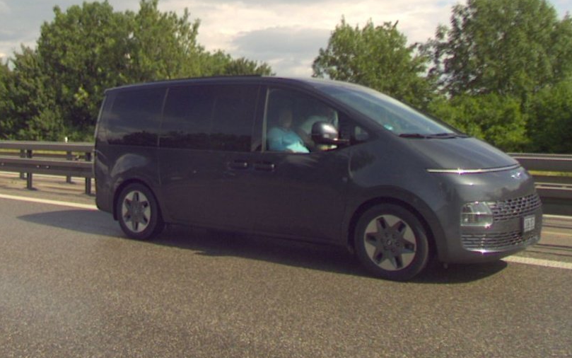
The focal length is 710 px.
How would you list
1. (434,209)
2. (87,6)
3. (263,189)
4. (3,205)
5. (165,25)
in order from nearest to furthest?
(434,209), (263,189), (3,205), (165,25), (87,6)

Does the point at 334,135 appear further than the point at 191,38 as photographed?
No

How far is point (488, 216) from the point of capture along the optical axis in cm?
743

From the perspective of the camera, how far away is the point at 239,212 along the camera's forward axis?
7.71 meters

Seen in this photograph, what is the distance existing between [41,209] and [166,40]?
37.0 metres

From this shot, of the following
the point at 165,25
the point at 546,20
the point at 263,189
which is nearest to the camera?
the point at 263,189

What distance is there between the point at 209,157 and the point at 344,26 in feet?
106

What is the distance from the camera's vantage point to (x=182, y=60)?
48497 mm

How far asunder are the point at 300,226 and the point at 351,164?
82cm

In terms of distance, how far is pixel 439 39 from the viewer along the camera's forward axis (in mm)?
41652

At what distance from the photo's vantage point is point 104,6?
180 feet

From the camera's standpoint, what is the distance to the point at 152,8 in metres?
47.6

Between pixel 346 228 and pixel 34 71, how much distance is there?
52131mm

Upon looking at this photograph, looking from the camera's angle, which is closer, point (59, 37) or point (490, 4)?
point (490, 4)

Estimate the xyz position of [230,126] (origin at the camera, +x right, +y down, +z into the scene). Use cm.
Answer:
(-62, -57, 796)

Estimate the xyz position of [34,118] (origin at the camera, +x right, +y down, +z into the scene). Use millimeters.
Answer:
(-19860, -4542, 53676)

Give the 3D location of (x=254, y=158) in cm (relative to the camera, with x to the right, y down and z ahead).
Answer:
(-34, -20, 755)

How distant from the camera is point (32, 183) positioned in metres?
17.4

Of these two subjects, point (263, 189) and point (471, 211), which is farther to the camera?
point (263, 189)

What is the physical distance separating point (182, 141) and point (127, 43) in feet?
143

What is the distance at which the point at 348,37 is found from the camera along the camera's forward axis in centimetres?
3818

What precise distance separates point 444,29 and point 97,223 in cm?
3499

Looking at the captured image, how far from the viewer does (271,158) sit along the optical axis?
7462 millimetres
